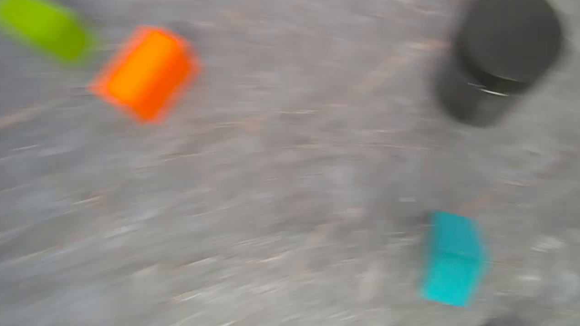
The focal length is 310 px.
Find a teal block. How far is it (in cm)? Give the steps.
Pixel: (456, 250)
Edges: (428, 256), (487, 263)
Span in pixels = sqrt((487 - 428)**2 + (263 - 256)**2) = 59 px
True span ~ 3.6 cm
Distance from the camera = focal length * true span / span in pixels = 310 * 3.6 / 59 = 18.9 cm
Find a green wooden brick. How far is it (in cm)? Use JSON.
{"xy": [33, 18], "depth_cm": 23.8}
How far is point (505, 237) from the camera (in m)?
0.22
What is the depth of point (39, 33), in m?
0.24
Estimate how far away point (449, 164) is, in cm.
23.8
